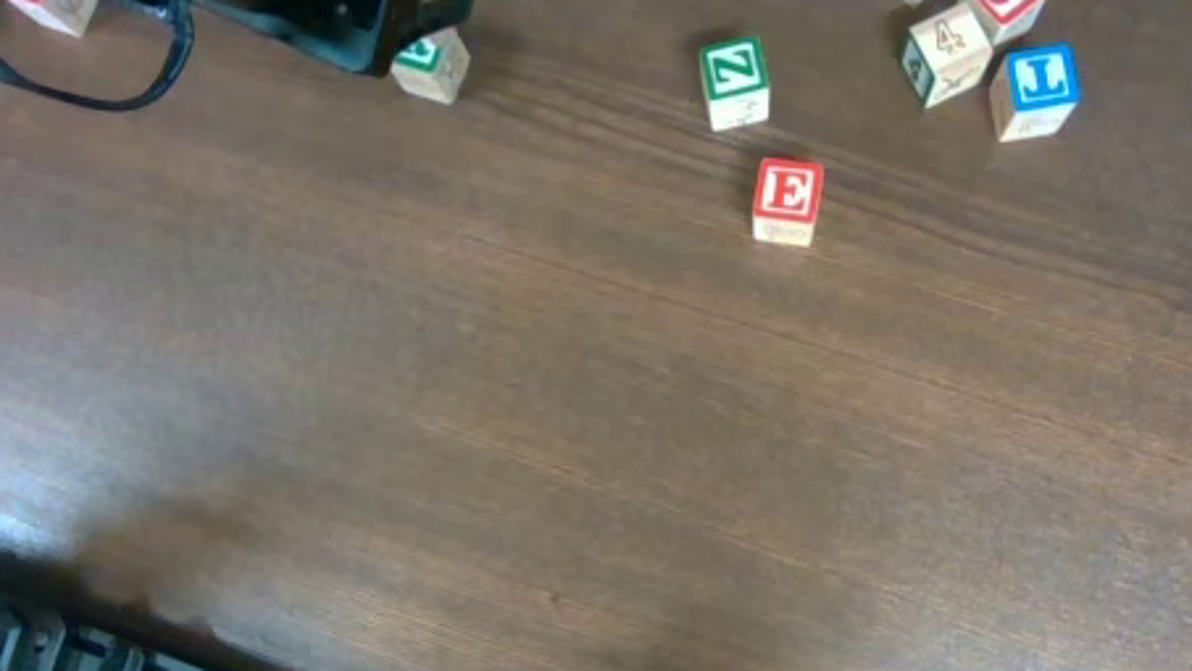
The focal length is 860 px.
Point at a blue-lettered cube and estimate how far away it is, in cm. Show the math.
Position in the image: (1032, 90)
Edge pixels: (1028, 52), (1042, 135)
Apparent span = √((1042 − 1028)² + (135 − 52)²) = 84 px
True span ≈ 3.9 cm
Distance = focal length × true span ÷ apparent span = 860 × 3.9 ÷ 84 = 39.9 cm
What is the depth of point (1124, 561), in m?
0.407
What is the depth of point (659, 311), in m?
0.445
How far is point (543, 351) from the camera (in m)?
0.449
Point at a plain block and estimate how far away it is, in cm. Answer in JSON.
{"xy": [945, 51], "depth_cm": 41.2}
